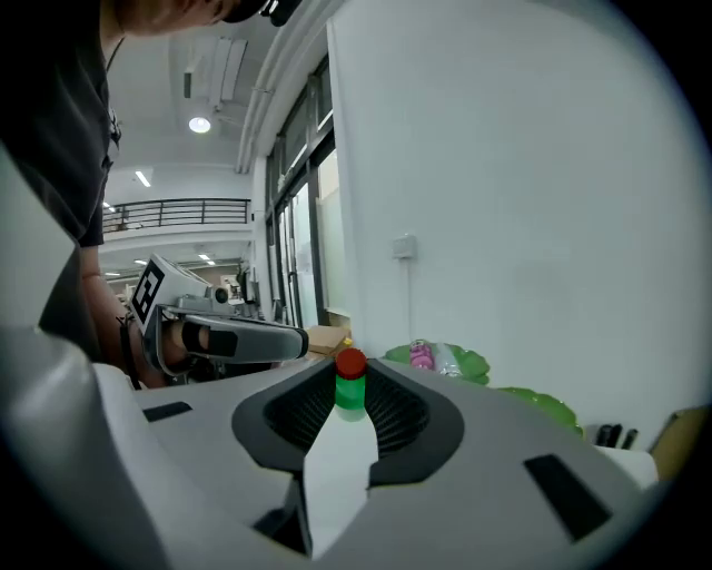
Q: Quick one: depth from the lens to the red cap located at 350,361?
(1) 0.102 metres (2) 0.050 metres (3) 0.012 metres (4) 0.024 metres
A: 1
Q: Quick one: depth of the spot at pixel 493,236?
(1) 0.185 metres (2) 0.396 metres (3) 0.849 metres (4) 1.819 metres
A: 2
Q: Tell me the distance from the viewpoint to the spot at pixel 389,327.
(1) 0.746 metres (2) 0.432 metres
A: 1
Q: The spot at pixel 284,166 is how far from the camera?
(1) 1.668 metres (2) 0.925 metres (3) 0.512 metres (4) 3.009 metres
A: 4
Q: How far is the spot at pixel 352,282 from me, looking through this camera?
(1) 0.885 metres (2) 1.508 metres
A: 1
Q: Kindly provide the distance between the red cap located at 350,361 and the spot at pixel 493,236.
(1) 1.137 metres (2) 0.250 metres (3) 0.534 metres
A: 3
